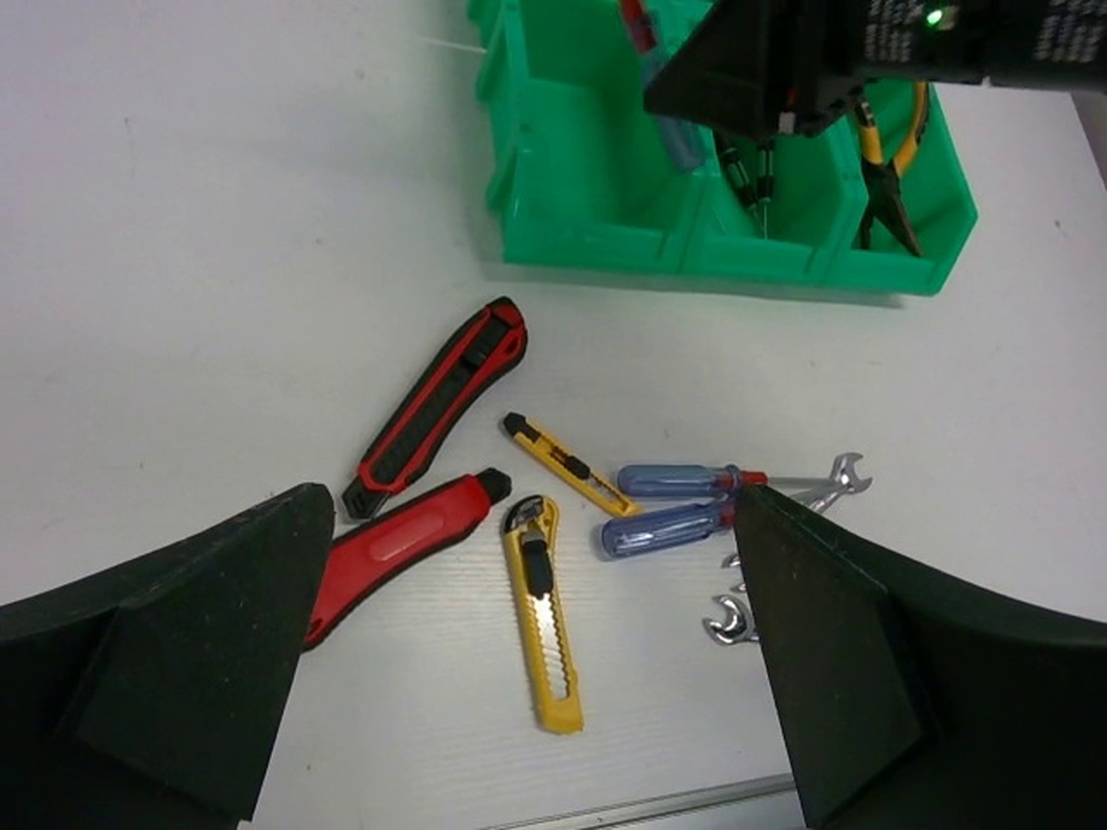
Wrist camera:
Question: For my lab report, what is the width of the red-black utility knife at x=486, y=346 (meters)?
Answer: Around 0.030 meters.

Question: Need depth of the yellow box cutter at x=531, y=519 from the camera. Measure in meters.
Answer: Around 0.382 meters.

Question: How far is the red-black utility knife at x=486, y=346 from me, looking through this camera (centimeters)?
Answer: Around 39.4 centimeters.

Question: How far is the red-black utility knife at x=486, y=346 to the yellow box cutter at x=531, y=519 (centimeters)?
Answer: Around 10.3 centimeters.

